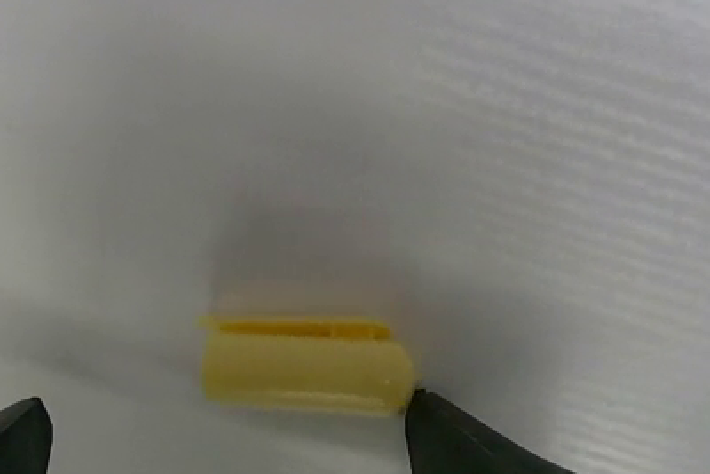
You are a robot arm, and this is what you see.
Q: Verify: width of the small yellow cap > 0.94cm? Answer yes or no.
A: Yes
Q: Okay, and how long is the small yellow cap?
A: I'd put the small yellow cap at 4.4cm.
